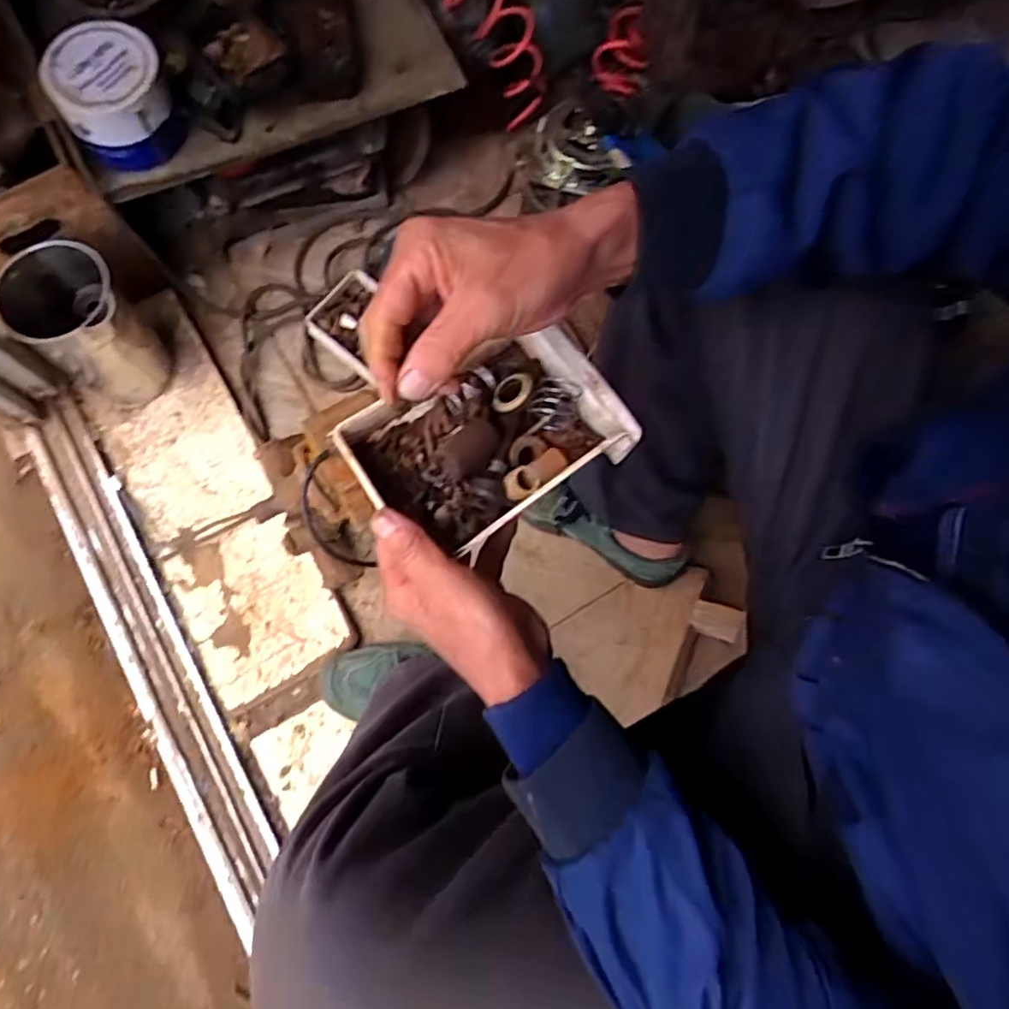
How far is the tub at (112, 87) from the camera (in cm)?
72.0
